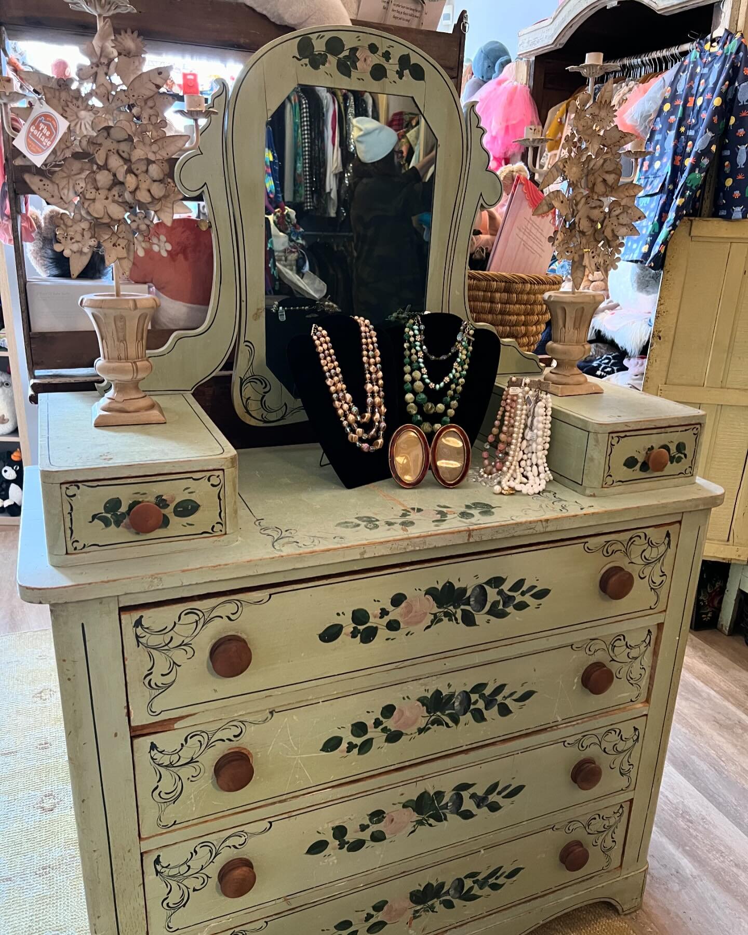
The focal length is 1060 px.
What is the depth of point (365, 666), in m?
1.601
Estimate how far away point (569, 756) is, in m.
1.839
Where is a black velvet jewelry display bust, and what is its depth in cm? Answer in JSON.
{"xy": [355, 384], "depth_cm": 169.1}
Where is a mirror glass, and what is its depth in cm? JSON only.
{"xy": [344, 212], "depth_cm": 178.6}
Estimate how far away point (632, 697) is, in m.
1.868
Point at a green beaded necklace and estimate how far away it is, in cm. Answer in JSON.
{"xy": [425, 382], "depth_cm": 174.1}
